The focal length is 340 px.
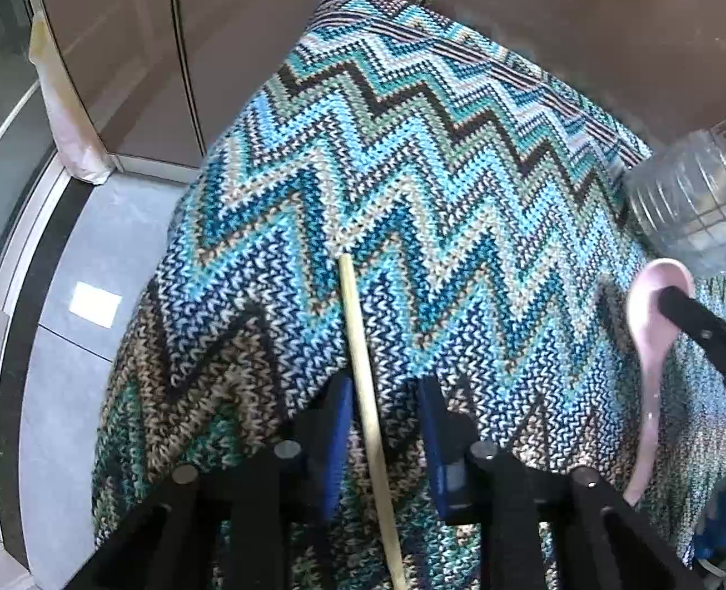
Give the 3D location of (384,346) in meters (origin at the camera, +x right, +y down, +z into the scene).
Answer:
(0.008, 0.019, 0.127)

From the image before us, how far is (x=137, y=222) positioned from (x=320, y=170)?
2.104 feet

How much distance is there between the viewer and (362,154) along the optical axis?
0.490 feet

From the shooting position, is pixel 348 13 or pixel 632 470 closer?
pixel 632 470

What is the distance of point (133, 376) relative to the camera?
9.9 cm

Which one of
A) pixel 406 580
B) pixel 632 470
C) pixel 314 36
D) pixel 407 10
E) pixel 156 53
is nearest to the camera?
pixel 406 580

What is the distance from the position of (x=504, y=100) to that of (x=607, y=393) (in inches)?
7.71

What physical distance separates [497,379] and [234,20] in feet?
1.294

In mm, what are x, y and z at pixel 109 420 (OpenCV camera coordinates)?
(-97, 47, 96)

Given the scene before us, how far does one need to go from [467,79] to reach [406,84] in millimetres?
51

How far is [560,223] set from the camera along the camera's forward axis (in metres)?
0.168

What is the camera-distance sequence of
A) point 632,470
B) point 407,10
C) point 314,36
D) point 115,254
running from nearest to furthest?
point 632,470 < point 314,36 < point 407,10 < point 115,254

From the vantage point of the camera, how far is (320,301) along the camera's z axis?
12.1cm

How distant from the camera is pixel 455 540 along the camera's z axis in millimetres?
112

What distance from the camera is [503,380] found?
5.32 inches

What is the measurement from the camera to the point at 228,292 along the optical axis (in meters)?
0.108

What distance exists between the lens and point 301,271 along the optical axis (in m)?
0.121

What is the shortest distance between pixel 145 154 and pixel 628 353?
2.425ft

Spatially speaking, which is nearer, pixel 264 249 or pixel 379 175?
pixel 264 249

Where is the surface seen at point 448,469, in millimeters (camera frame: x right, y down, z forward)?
(20, 43, 74)

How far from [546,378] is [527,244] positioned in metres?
0.067

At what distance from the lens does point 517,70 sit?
21.4 centimetres

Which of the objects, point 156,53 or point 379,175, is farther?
point 156,53
